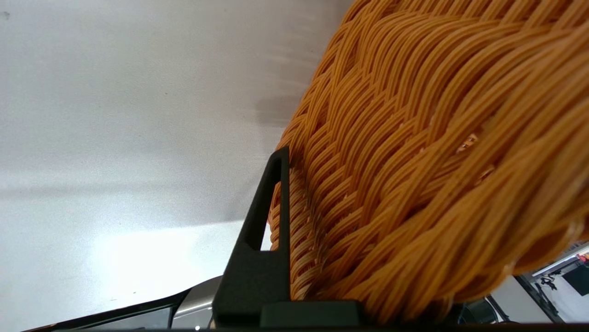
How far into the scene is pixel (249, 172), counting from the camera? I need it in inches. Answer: About 7 in.
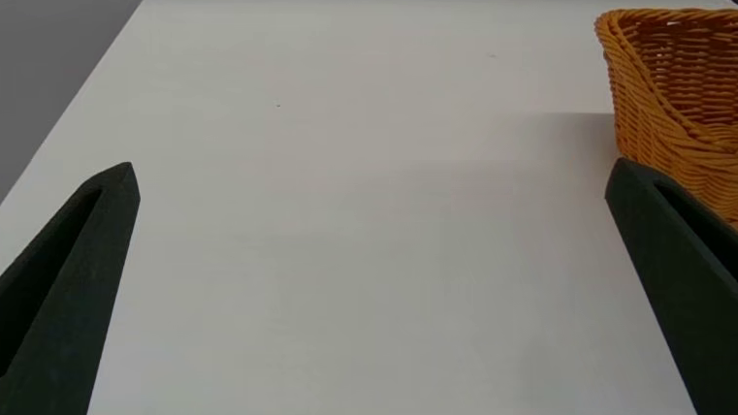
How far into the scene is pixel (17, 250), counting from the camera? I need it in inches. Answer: About 14 in.
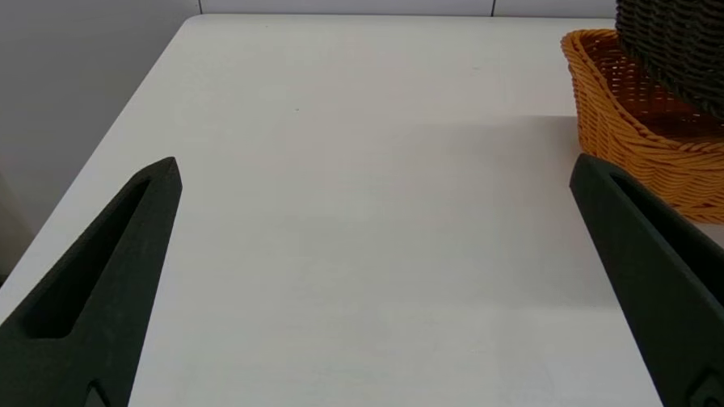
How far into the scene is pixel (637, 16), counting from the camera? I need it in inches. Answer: About 14 in.
